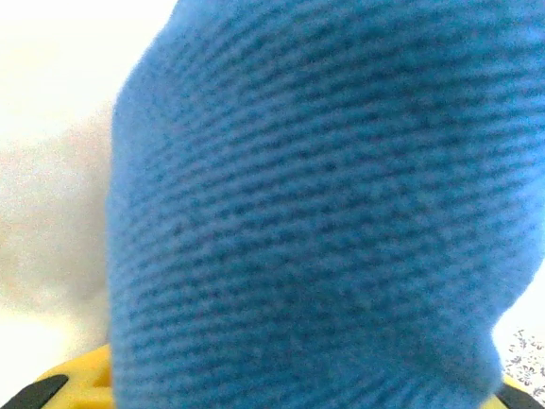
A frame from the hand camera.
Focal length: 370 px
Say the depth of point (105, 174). The z-distance from the camera to point (105, 174) is 9.9 cm.
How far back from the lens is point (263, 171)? The camera is separated from point (263, 171) by 5.1 cm.
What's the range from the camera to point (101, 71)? Point (101, 71) is at a depth of 9.2 cm.
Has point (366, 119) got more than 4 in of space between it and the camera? No
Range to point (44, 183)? Looking through the camera, point (44, 183) is about 8.9 cm away.
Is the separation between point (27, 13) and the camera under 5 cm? No
